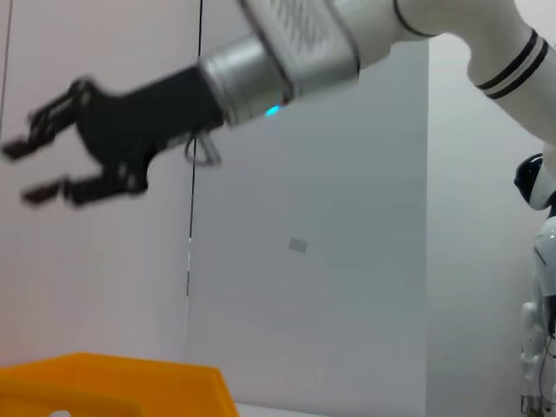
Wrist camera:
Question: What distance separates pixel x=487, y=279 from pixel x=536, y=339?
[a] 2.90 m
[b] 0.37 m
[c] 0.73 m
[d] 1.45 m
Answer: b

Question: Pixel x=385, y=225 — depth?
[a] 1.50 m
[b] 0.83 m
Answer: b

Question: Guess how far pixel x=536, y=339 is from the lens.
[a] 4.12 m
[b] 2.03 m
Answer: b

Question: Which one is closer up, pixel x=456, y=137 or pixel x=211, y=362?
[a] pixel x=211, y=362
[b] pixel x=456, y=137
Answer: a

